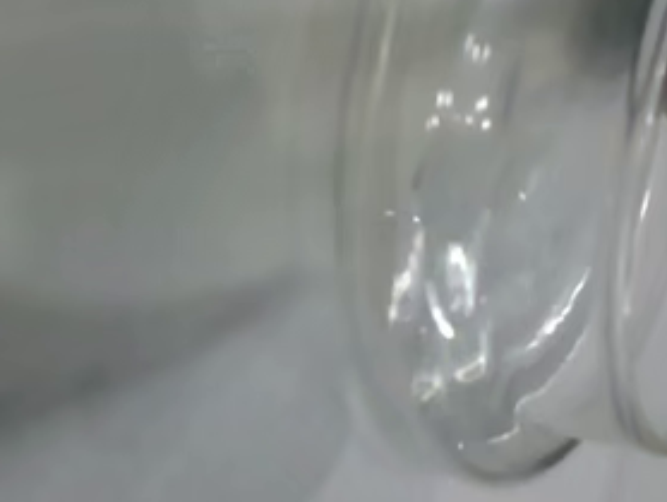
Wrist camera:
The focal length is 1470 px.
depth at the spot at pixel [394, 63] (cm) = 14.8
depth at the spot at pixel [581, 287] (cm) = 20.8
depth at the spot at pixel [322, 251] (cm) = 14.4
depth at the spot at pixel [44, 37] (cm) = 10.4
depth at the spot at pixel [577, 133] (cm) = 19.3
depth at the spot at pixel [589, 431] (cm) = 22.7
